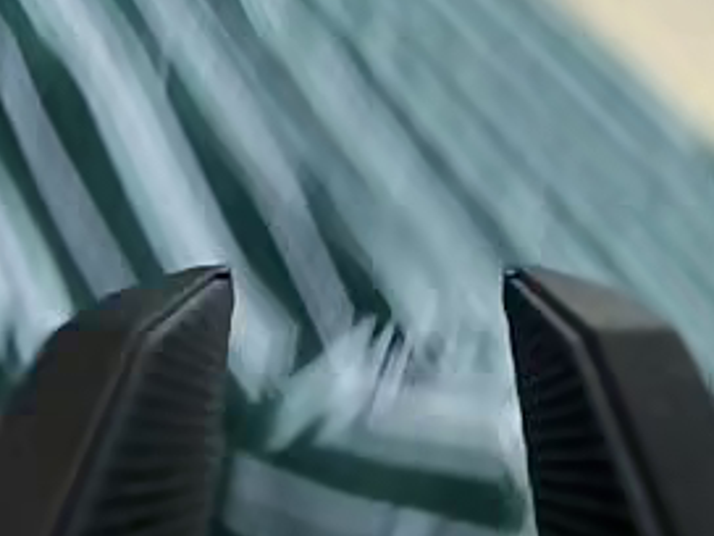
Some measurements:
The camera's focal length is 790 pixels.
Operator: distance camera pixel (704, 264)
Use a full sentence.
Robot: Relative to the camera, pixel (704, 264) sits at a depth of 26.5 cm.
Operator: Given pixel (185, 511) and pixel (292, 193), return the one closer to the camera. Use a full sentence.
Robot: Of pixel (185, 511) and pixel (292, 193), the one in front from the camera's view is pixel (185, 511).
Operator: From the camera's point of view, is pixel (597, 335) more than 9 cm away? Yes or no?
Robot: no
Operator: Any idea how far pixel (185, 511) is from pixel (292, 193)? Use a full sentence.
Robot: Pixel (185, 511) and pixel (292, 193) are 13.3 cm apart.
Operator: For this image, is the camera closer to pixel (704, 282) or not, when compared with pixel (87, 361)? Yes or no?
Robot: no
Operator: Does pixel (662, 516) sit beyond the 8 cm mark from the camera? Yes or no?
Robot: no
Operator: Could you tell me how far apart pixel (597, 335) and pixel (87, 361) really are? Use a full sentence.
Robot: The vector from pixel (597, 335) to pixel (87, 361) has a length of 4.6 cm.
